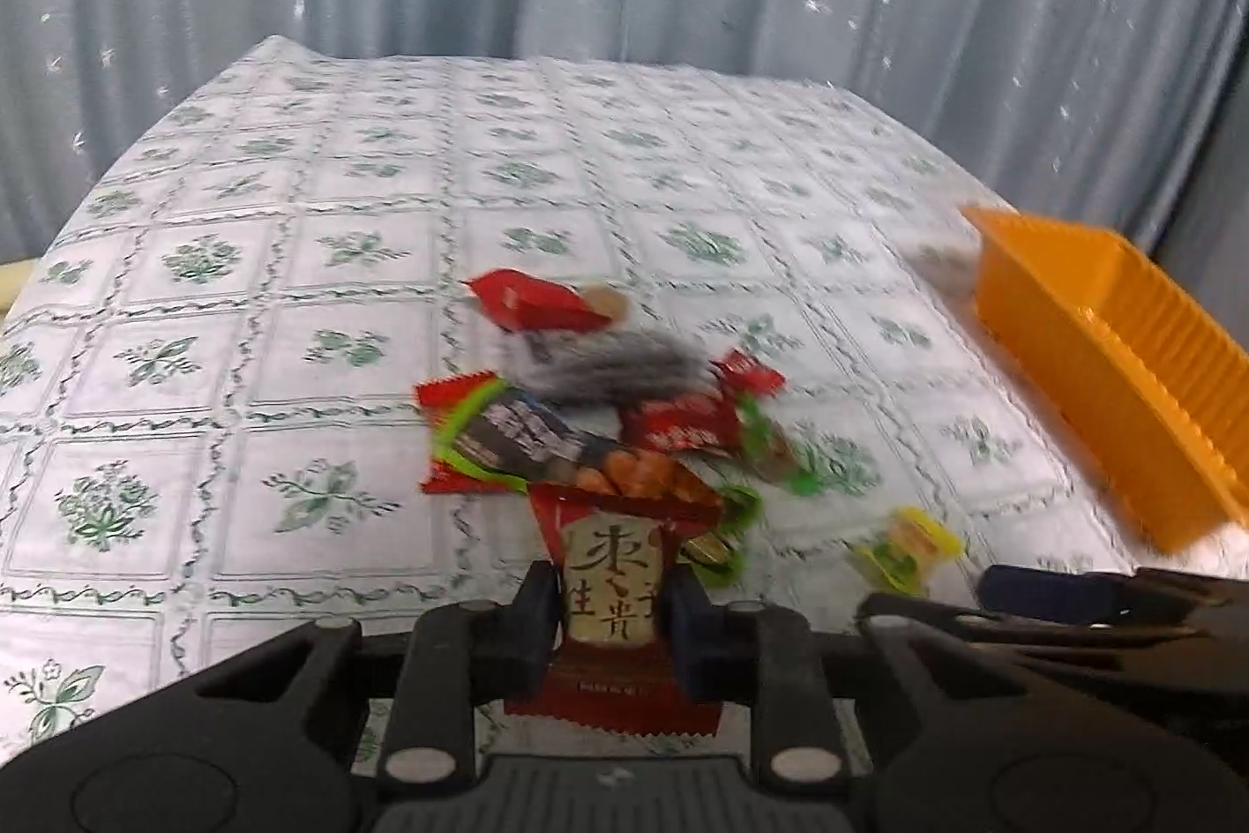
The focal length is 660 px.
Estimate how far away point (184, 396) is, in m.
0.251
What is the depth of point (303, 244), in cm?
34.2
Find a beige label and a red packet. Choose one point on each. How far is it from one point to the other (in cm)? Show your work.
Beige label: at (613, 553), depth ≈ 14.4 cm
Red packet: at (609, 677), depth ≈ 13.4 cm
Difference in the image plane ≈ 2.5 cm
Depth difference = 14.4 − 13.4 = 1.0 cm
Total distance = √(difference in the image plane² + depth difference²) = √(2.5² + 1.0²) = 2.7 cm
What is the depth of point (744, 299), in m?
0.359
